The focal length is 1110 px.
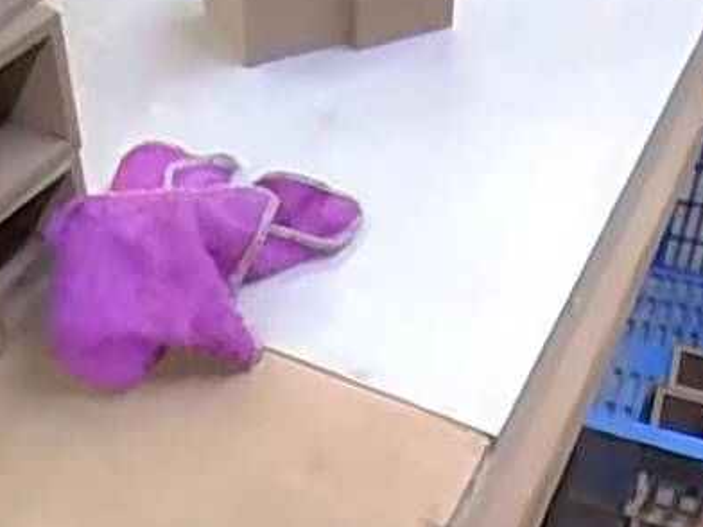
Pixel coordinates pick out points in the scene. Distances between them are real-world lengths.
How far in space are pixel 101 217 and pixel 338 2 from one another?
222 millimetres

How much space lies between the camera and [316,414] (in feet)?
1.368

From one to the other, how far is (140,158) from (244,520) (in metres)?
0.187

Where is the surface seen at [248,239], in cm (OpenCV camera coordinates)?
(-4.0, -1.0, 43.9)

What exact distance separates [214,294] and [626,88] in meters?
1.007

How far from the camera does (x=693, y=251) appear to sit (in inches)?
56.28

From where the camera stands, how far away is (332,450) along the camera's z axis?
16.04 inches

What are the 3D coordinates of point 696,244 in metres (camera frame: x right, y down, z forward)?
(0.451, -0.024, 1.423)

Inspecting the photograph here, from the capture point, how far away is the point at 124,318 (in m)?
0.409

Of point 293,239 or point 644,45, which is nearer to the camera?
point 293,239

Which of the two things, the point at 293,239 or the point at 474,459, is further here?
the point at 293,239

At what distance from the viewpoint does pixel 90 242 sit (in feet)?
1.356

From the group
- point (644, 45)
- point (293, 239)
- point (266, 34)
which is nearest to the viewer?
point (293, 239)

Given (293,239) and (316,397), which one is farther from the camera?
(293,239)

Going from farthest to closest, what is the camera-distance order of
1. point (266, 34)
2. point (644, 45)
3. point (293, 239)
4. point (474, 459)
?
point (644, 45) → point (266, 34) → point (293, 239) → point (474, 459)

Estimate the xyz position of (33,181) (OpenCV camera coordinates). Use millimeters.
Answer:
(-117, -30, 414)

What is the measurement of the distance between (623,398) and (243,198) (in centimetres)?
97.3

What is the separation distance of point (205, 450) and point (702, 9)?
3.098 feet

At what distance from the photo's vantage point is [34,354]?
43.9 cm

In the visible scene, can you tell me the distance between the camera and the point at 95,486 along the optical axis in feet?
1.309

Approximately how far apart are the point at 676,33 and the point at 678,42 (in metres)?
0.024

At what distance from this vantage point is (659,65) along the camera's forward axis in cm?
129.1

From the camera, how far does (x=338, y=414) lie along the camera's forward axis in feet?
1.369
